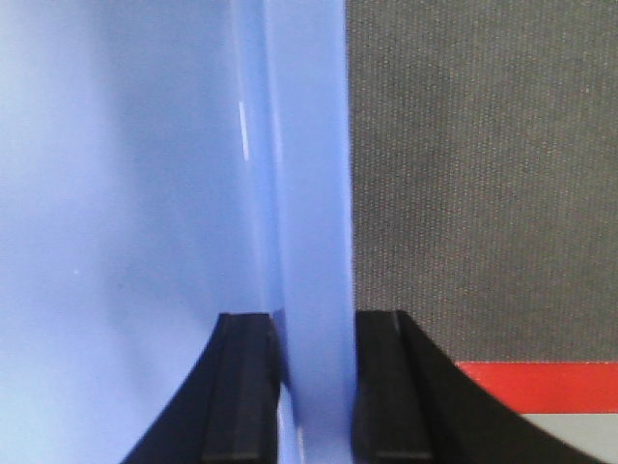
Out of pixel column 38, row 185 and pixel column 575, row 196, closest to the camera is pixel column 38, row 185.
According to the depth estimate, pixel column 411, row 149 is 0.209 meters from the camera.
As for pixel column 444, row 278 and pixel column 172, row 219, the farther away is pixel column 444, row 278.
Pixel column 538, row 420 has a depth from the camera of 0.222 meters.
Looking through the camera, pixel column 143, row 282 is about 0.153 meters away.
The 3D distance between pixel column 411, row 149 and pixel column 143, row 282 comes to 0.123 meters.
